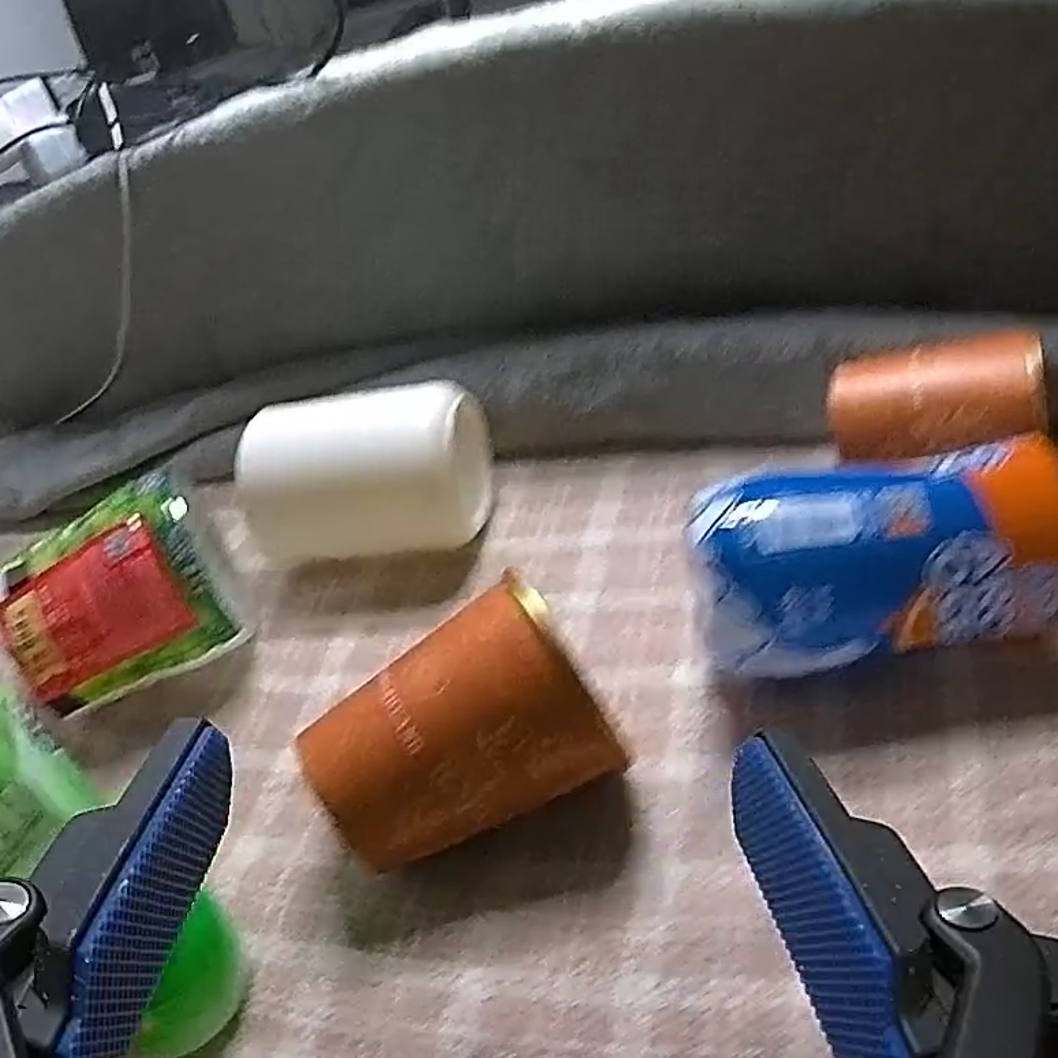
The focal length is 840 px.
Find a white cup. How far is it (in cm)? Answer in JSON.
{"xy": [389, 471], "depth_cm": 34.0}
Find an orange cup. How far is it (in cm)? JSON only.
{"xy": [481, 724], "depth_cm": 22.5}
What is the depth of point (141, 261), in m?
0.45
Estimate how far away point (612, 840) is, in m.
0.24
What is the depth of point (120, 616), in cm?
31.1
